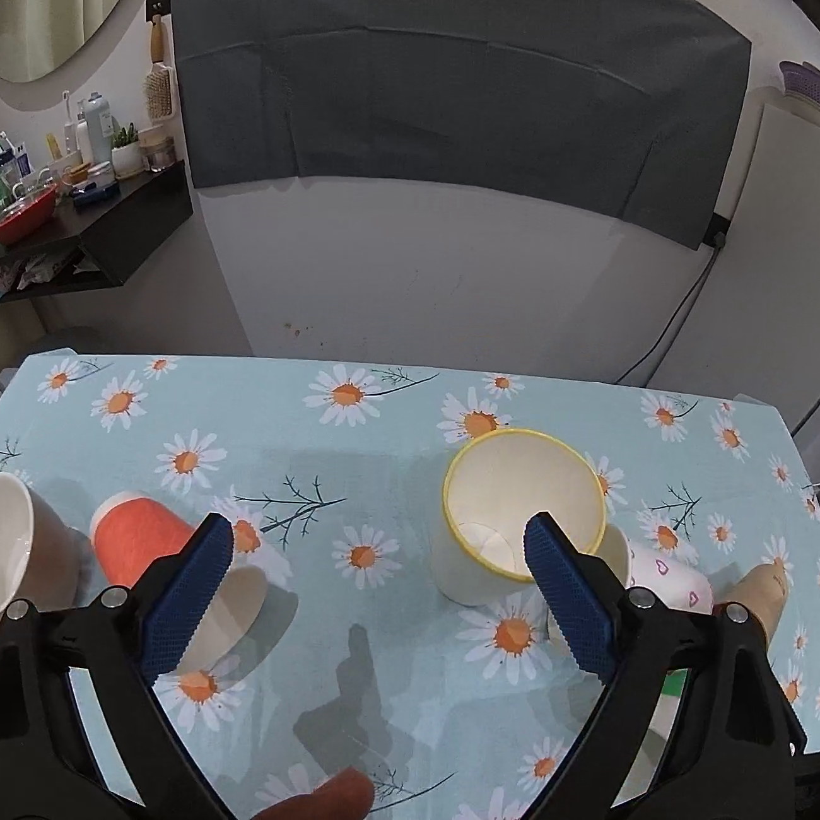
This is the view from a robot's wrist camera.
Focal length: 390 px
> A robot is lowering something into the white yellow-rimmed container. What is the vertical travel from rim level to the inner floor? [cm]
8.6
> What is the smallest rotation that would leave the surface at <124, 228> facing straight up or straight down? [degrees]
88
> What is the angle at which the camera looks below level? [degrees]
50
